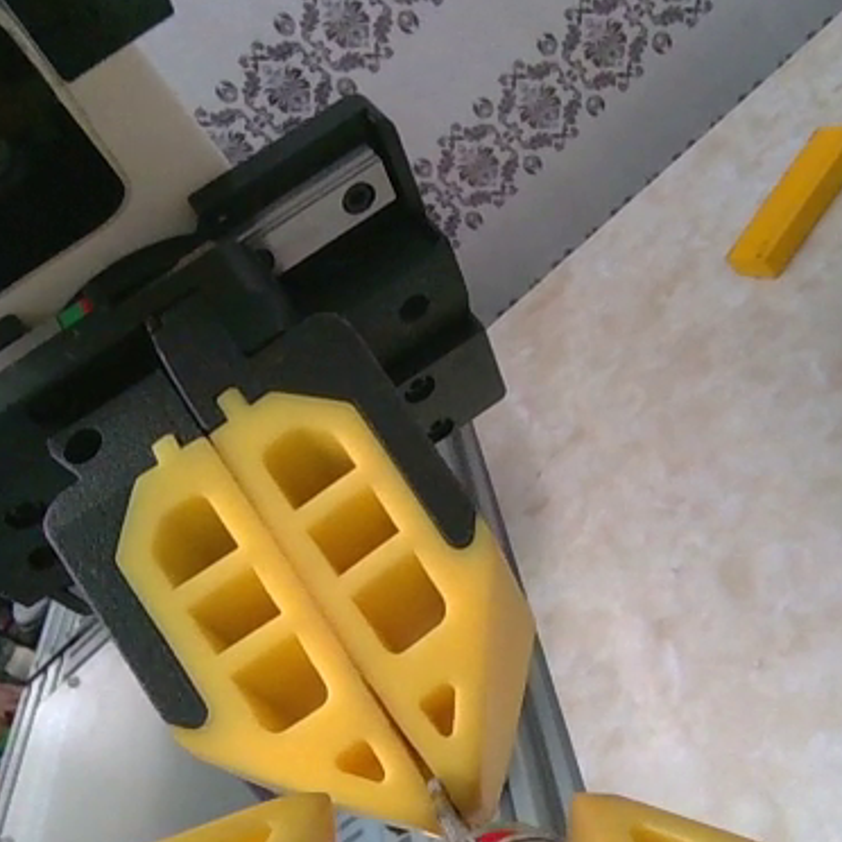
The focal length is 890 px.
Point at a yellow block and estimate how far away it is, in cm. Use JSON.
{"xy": [802, 202], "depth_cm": 45.7}
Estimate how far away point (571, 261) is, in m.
0.625
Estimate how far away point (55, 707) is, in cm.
86.1
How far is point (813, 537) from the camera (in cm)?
36.0
